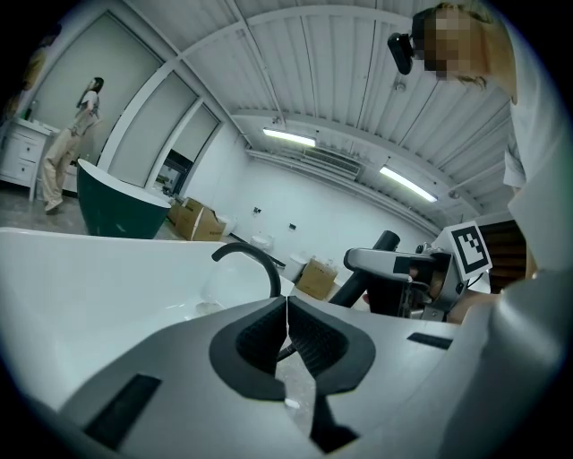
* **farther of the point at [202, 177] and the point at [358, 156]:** the point at [202, 177]
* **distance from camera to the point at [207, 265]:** 3.2 ft
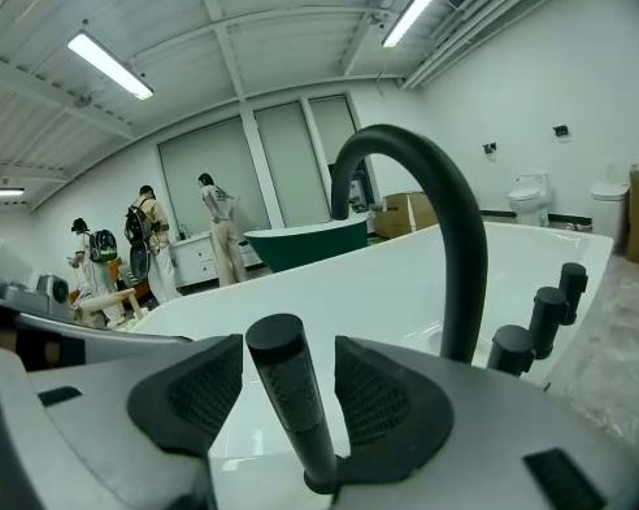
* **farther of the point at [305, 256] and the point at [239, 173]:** the point at [239, 173]
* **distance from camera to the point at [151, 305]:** 7.1 ft
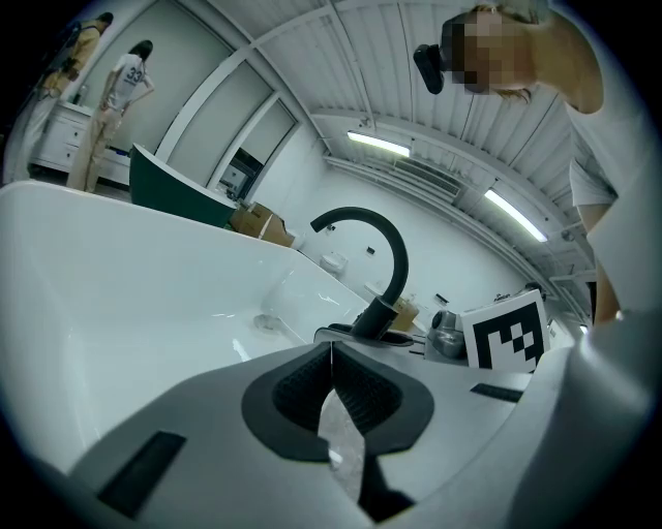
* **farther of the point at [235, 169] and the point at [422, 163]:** the point at [235, 169]
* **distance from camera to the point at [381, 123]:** 5.9 ft
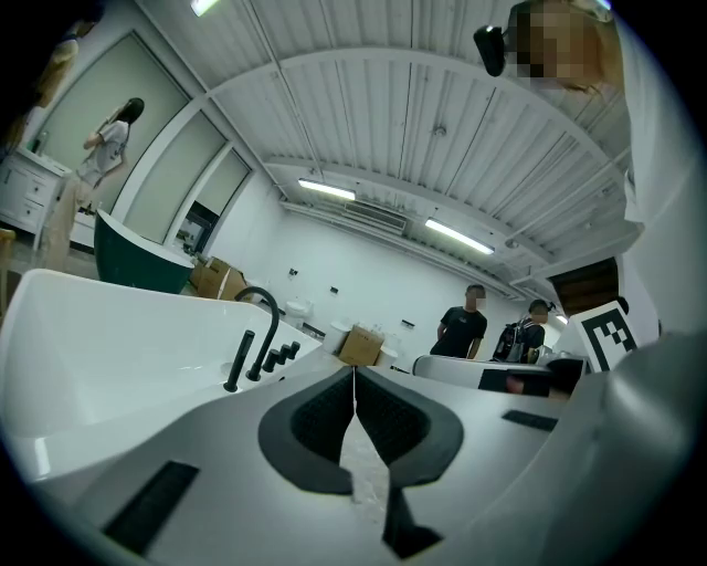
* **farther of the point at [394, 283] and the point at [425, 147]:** the point at [394, 283]
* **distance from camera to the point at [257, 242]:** 12.4 ft
